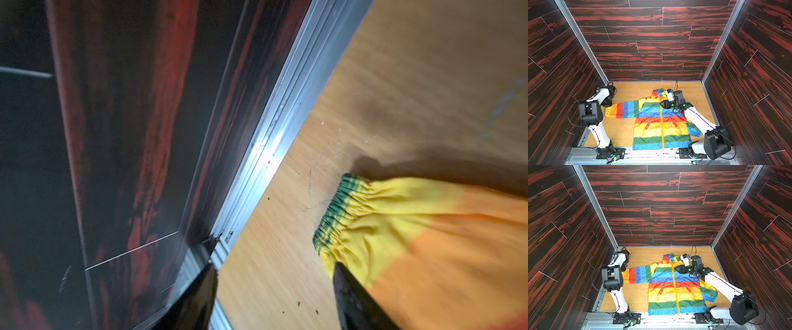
1. How far ahead along the tool axis is the aluminium rail @ (272, 137) from the TCP (inches)?
6.0
2. Work out whether, in its camera frame, the gripper shifts up or down to point straight at the aluminium rail @ (272, 137).
up
